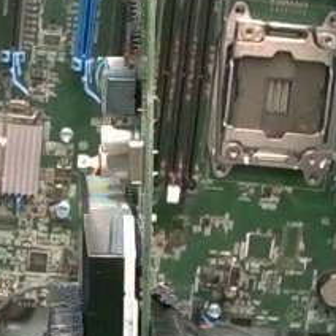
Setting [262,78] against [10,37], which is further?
[262,78]

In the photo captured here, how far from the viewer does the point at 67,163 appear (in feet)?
1.20

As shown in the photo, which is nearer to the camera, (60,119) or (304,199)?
(60,119)

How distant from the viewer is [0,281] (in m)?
0.38

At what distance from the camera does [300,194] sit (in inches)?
15.32

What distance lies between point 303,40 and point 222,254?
13.5 centimetres

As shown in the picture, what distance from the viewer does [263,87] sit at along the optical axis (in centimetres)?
37.1

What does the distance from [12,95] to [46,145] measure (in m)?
0.04

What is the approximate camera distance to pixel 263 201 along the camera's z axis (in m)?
0.39

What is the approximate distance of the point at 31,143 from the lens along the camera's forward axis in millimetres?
358

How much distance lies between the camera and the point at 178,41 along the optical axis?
35.9 centimetres

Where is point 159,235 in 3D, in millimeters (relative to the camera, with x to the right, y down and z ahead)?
(-6, 40, 383)

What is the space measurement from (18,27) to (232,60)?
124 mm

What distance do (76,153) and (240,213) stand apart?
0.342 ft

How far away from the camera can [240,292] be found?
1.301ft

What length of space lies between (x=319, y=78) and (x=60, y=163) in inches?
6.26

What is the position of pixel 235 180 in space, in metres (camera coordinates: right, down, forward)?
(0.039, 0.006, 0.382)

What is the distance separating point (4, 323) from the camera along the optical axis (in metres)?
0.38

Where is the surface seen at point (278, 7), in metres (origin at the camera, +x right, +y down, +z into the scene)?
(0.063, -0.093, 0.365)

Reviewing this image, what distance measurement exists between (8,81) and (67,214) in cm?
8.6
